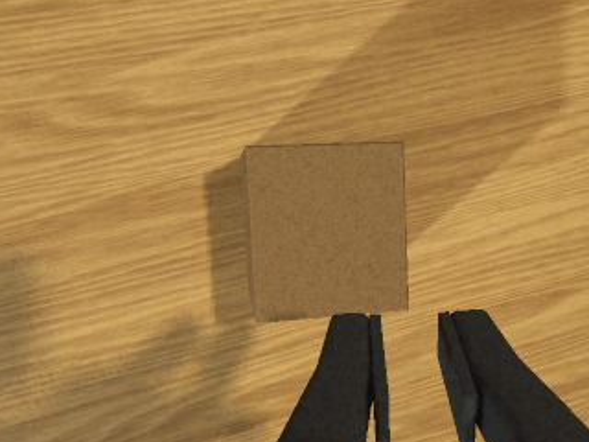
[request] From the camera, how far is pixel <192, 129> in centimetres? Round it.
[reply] 26 centimeters
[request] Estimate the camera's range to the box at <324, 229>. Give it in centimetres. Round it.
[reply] 21 centimeters
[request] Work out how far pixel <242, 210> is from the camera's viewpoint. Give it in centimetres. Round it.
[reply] 27 centimeters
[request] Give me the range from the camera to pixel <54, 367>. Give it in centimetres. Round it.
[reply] 26 centimeters
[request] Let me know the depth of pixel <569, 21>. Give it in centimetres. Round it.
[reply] 28 centimeters
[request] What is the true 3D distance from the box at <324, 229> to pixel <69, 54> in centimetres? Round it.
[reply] 14 centimeters
